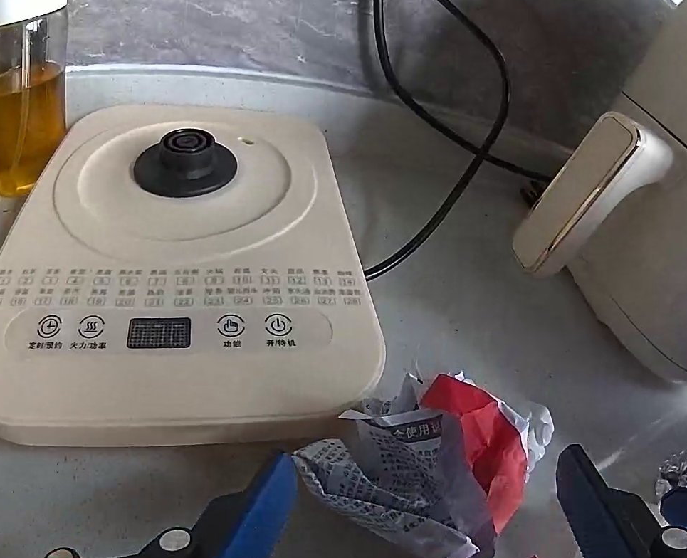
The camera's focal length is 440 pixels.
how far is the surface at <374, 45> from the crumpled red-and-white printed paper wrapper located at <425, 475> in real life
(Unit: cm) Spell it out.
Twenty-eight centimetres.
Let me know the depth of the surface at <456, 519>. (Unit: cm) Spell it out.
Eleven centimetres.
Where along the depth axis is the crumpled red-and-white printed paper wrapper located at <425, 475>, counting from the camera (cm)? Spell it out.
Eleven centimetres.
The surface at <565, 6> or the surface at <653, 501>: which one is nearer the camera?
The surface at <653, 501>.
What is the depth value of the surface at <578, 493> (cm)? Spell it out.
Eight centimetres.
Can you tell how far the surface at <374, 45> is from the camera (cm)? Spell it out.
Twenty-eight centimetres.
